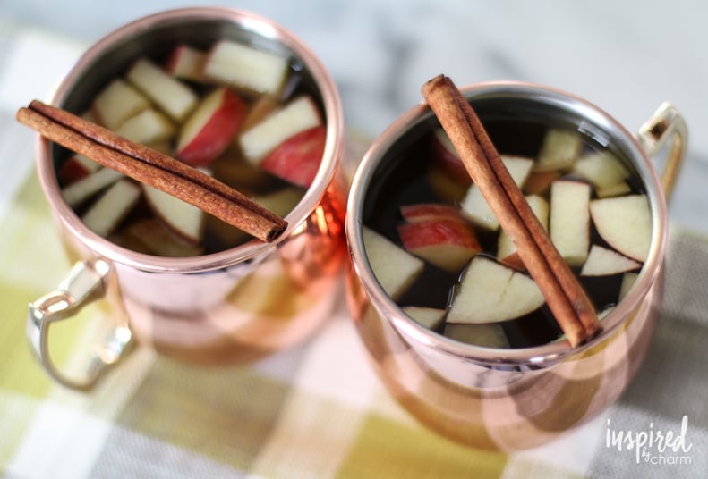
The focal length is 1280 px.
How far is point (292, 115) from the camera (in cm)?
39.3
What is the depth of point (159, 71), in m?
0.41
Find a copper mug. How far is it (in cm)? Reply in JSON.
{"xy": [202, 284], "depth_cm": 35.0}
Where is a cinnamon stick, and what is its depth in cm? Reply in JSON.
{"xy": [513, 212], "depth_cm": 33.6}
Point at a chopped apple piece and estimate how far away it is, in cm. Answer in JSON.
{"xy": [493, 294], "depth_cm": 34.4}
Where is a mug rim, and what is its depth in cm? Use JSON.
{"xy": [481, 351], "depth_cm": 32.0}
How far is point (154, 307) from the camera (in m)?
0.36
